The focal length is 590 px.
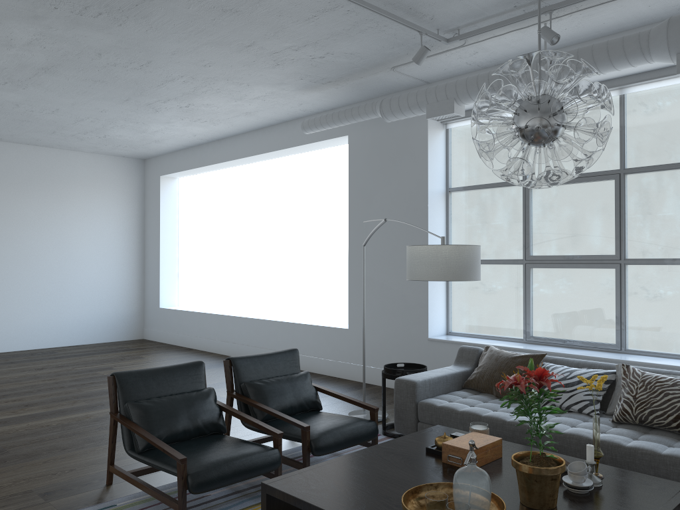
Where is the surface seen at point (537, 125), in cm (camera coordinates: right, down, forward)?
(74, -49, 221)

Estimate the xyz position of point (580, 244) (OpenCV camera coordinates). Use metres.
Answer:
(7.14, -0.31, 17.50)

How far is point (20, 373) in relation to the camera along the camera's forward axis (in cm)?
727

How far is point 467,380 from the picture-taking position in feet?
14.7

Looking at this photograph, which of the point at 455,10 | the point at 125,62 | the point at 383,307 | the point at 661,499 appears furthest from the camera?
the point at 383,307

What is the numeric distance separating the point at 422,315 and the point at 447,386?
1785 mm

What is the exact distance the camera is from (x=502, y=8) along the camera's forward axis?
169 inches

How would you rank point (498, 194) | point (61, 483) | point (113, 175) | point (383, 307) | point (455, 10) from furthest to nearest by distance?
point (498, 194)
point (113, 175)
point (383, 307)
point (455, 10)
point (61, 483)

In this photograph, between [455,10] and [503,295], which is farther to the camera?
[503,295]

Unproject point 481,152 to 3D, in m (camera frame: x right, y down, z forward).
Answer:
(0.59, -0.43, 2.44)

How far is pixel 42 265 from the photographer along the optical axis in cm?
940

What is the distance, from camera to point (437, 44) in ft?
16.4

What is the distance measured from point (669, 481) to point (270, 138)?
6.45 m

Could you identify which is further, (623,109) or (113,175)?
(113,175)

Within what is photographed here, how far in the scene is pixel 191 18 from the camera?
4.47 m

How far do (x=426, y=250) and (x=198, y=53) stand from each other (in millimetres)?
3138

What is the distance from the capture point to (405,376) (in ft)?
14.2

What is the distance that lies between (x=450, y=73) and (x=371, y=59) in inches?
35.0

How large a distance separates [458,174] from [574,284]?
4.84 meters

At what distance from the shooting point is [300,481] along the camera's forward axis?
2599mm

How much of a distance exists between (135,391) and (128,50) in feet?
10.2

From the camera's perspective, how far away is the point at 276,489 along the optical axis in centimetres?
251
